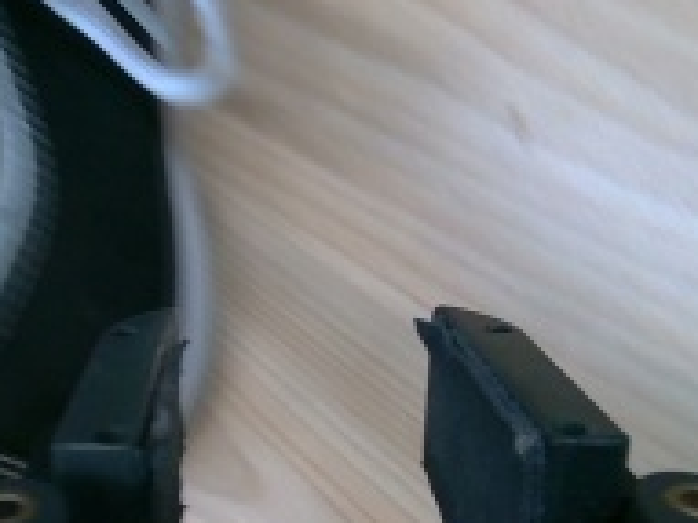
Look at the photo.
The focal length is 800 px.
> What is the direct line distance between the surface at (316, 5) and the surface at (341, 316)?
about 7.7 cm
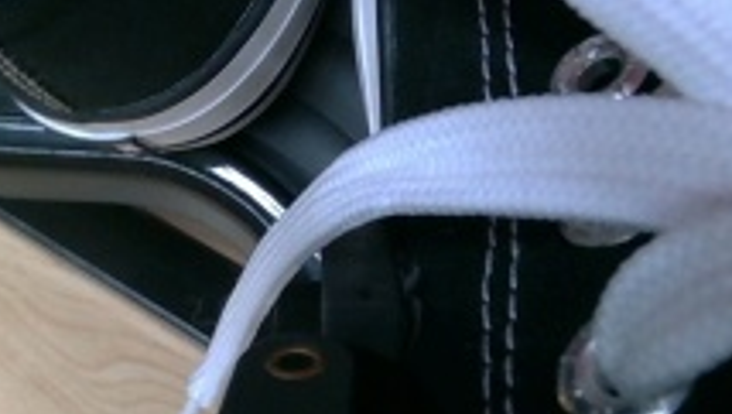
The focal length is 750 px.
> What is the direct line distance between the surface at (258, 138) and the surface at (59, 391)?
about 13.8 cm
